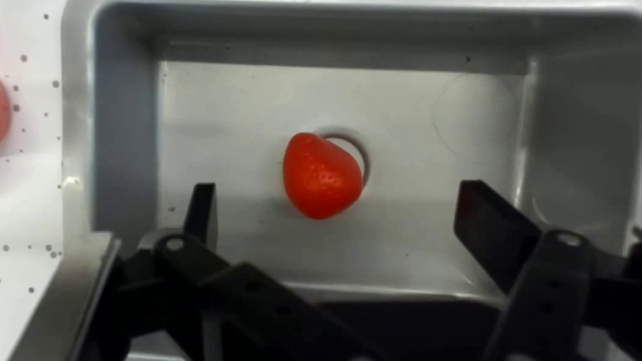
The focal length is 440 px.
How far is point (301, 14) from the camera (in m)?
0.20
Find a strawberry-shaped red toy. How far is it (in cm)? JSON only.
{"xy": [320, 178], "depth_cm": 22.2}
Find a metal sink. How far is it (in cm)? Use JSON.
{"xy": [77, 99], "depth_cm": 19.8}
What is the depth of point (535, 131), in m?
0.24
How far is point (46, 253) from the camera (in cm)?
21.5
